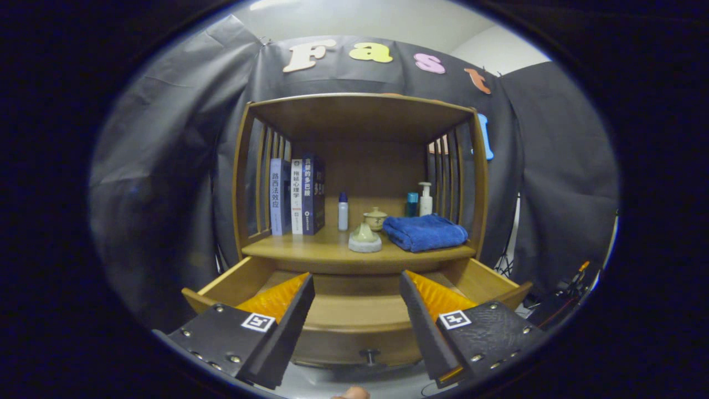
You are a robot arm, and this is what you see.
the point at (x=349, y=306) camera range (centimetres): 33
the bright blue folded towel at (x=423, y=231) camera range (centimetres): 37
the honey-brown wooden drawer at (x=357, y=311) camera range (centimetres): 31
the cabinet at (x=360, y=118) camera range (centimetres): 47
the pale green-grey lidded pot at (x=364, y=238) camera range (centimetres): 38
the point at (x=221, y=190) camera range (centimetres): 58
